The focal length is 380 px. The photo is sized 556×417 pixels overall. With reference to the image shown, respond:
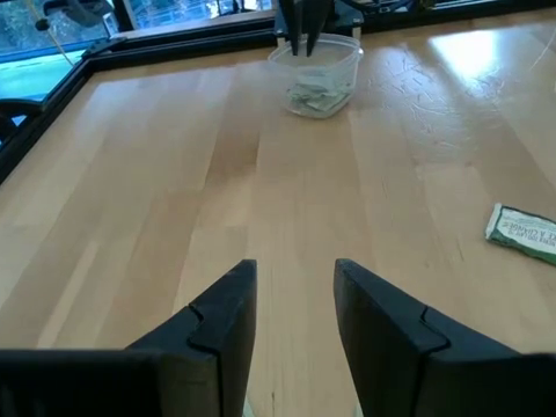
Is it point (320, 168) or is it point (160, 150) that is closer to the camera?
point (320, 168)

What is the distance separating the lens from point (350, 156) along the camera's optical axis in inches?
14.08

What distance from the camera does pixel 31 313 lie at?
10.88 inches

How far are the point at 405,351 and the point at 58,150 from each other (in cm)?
49.2

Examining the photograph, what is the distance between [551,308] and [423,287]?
0.072m

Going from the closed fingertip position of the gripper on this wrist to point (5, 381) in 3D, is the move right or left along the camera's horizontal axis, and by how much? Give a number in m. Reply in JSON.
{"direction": "left", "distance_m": 0.032}

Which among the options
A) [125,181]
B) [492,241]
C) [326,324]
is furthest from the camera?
[125,181]

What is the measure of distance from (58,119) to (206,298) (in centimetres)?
54.4

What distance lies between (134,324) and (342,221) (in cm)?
17.2

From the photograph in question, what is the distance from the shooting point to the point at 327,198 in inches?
12.66

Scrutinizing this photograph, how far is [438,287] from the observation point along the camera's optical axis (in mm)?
247

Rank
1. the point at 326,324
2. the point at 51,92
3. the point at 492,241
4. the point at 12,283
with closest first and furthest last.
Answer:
1. the point at 326,324
2. the point at 492,241
3. the point at 12,283
4. the point at 51,92

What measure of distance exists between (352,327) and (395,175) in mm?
256

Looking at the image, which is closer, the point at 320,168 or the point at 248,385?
the point at 248,385

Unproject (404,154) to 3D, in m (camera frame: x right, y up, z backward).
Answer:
(0.116, 0.049, -0.348)

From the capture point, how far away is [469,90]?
408mm

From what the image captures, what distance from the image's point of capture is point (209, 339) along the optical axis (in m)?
0.060

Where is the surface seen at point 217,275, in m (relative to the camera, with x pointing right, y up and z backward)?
(-0.046, -0.050, -0.279)

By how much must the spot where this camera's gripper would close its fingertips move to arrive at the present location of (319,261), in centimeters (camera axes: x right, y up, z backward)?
(2.4, -1.8, -16.5)

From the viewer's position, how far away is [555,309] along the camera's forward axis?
0.226m

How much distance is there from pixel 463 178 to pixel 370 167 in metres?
0.077

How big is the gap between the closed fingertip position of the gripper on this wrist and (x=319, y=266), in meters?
0.165

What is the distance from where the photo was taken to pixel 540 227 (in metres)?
0.267

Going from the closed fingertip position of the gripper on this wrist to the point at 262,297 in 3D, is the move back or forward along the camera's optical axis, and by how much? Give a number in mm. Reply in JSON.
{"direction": "forward", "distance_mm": 150}

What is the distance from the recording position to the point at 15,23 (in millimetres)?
3068

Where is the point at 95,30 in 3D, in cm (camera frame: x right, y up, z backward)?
(-150.1, 146.2, -301.3)

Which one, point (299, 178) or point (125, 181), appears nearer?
point (299, 178)
